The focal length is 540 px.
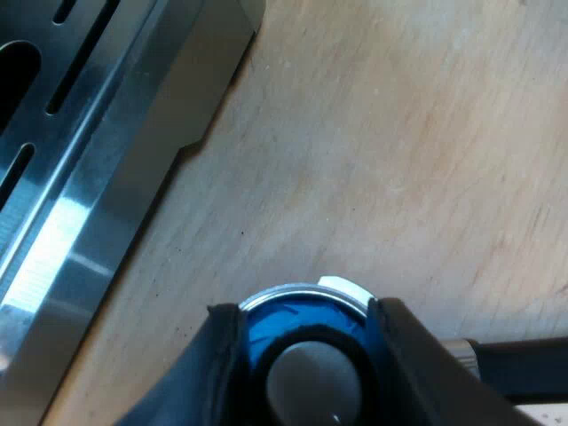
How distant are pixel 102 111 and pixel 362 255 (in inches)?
4.50

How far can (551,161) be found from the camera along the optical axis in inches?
9.07

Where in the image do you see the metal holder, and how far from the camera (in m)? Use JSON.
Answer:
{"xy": [297, 290], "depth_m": 0.166}

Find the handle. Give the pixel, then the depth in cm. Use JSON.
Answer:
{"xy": [524, 358], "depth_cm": 18.4}

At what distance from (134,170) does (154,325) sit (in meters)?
0.067

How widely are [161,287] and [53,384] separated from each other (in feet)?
0.178

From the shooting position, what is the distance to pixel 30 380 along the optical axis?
0.586 feet

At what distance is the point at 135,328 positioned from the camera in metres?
0.222

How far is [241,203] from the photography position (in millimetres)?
233

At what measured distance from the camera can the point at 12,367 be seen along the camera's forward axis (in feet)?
0.556

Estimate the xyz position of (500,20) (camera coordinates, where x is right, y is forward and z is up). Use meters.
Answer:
(0.096, 0.249, 0.094)

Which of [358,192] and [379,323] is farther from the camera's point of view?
[358,192]

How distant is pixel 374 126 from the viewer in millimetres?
239

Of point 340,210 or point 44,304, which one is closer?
point 44,304

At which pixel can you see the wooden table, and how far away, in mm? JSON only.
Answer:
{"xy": [399, 160], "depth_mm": 234}

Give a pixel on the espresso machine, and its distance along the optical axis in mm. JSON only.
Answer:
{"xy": [89, 177], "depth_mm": 181}

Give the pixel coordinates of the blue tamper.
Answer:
(265,332)

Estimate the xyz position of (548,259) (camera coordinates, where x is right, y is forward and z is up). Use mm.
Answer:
(104, 220, -13)

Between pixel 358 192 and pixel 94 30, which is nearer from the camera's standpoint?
pixel 94 30

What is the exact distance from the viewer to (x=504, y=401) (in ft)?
0.257

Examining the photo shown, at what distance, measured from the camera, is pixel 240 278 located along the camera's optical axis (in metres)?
0.225

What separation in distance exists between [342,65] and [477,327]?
12.9 cm
